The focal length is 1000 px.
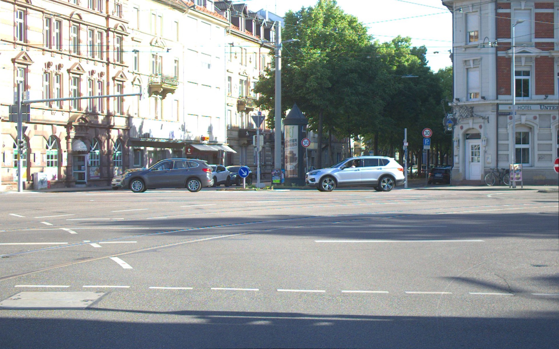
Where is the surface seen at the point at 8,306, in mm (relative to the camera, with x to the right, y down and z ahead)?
(-2551, 1275, 9431)

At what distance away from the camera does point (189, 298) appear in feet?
33.6

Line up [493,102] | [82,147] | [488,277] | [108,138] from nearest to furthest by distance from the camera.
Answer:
[488,277]
[493,102]
[82,147]
[108,138]

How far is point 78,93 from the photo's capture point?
6793 centimetres

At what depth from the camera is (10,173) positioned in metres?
59.2

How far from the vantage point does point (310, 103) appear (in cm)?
7104

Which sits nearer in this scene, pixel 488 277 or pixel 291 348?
pixel 291 348

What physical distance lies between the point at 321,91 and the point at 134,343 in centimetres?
6014

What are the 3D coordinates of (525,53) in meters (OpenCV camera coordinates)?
(14.24, -6.68, 57.21)

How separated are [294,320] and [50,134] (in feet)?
187

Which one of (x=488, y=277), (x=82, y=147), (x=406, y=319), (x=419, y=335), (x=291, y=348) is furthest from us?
(x=82, y=147)

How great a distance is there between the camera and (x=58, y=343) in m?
7.76

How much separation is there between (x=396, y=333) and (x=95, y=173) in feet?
205

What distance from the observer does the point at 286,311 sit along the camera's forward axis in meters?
9.56

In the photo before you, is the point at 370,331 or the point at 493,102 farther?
the point at 493,102

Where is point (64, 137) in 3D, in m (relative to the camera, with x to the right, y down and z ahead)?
(-14.25, -2.24, 66.75)

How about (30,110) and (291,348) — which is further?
(30,110)

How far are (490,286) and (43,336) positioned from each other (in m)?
5.64

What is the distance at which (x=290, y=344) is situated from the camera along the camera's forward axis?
7.94 meters

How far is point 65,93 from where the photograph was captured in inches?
2624

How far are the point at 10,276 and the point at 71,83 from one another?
187ft

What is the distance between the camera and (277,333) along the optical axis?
330 inches

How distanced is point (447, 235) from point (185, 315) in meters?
10.5
